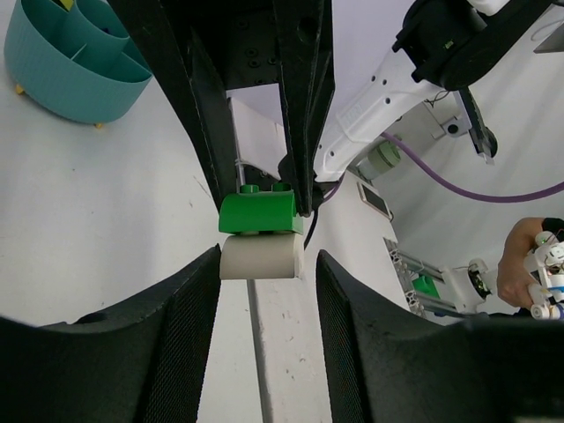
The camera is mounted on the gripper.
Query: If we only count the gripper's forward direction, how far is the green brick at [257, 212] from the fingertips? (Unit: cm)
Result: 1.1 cm.
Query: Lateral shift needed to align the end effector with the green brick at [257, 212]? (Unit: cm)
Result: 0.4 cm to the left.
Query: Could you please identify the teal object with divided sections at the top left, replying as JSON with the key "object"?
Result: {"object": "divided container"}
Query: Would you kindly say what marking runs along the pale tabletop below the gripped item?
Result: A dark straight line
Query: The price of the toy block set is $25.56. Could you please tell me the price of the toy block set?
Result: $25.56
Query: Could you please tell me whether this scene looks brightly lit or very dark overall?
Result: Brightly lit
